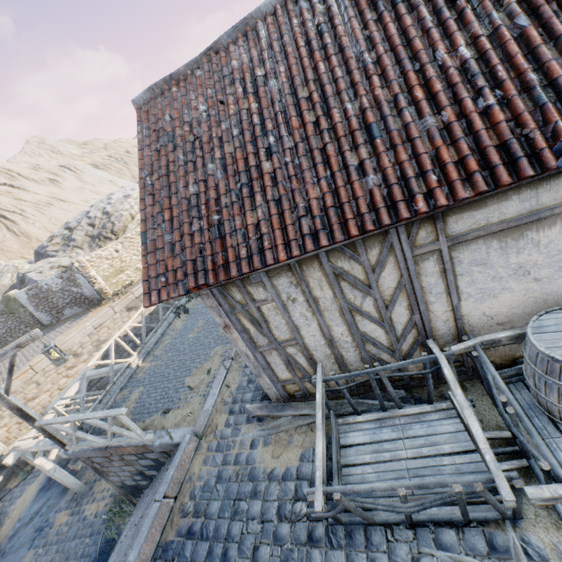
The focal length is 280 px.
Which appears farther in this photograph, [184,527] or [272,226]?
[184,527]

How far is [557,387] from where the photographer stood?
3.02 metres

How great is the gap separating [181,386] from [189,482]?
276 centimetres

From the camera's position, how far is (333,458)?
3875 millimetres

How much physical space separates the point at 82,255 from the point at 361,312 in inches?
1080

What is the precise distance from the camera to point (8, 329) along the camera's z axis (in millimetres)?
20984

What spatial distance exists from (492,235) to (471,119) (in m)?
1.27

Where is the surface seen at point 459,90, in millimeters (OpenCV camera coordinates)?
(1951, -2086, 3068)

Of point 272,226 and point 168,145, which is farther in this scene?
point 168,145

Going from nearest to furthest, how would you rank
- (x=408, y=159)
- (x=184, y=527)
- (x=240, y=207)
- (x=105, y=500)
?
(x=408, y=159)
(x=240, y=207)
(x=184, y=527)
(x=105, y=500)

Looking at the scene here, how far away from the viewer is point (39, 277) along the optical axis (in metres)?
21.7

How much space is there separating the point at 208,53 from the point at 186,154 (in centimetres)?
196

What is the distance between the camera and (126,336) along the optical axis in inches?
689

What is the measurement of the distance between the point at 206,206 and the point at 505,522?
17.4 feet

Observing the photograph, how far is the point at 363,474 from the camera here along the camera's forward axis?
150 inches

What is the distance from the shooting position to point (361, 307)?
4.00m

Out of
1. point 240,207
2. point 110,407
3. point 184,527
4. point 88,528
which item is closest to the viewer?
point 240,207

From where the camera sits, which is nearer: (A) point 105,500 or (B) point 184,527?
(B) point 184,527

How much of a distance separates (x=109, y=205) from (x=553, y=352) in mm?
33096

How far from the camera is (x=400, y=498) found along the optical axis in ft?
9.00

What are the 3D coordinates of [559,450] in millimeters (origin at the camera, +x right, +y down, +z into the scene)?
(3128, 1906, 3152)

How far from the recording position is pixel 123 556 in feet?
16.9

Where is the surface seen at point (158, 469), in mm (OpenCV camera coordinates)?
(-3082, 4739, 7070)
